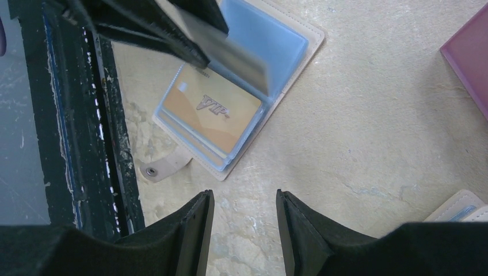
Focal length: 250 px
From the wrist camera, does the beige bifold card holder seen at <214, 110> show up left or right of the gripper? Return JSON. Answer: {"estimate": "left"}
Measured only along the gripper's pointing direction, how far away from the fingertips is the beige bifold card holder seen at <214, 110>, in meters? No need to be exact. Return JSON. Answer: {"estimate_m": 0.10}
